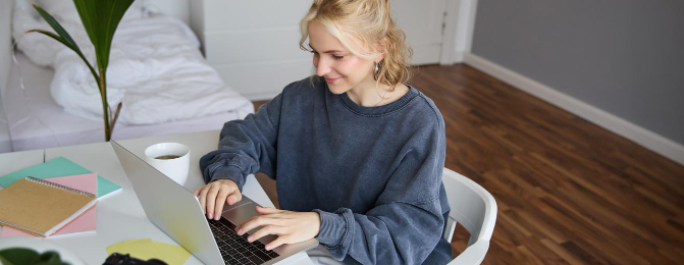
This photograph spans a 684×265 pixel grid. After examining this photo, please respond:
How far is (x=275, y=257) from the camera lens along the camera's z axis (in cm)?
108

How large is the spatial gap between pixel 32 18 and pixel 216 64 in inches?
42.9

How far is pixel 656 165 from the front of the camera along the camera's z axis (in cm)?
335

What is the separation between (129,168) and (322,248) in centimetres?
49

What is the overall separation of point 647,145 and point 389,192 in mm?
2862

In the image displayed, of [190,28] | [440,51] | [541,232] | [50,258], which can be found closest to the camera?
[50,258]

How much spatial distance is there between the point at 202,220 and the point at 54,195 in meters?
0.48

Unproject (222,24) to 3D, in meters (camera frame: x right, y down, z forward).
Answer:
(-0.73, -0.66, 3.69)

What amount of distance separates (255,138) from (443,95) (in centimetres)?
297

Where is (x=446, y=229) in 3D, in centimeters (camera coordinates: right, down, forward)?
(25, 23, 146)

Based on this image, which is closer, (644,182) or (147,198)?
(147,198)

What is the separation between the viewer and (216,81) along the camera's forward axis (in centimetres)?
269

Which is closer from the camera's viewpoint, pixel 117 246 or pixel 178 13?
pixel 117 246

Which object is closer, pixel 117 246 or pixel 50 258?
pixel 50 258

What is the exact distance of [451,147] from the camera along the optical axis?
11.2 ft

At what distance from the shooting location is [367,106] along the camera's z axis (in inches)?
53.7

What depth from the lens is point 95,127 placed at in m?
2.21

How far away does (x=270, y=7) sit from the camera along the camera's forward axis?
3763 mm

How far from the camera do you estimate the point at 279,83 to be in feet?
13.1

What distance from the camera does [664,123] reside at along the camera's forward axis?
3507 mm

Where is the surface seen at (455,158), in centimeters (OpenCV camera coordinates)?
(60, 14, 329)

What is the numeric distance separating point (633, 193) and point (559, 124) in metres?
0.91

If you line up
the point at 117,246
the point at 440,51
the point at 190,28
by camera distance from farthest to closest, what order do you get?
1. the point at 440,51
2. the point at 190,28
3. the point at 117,246
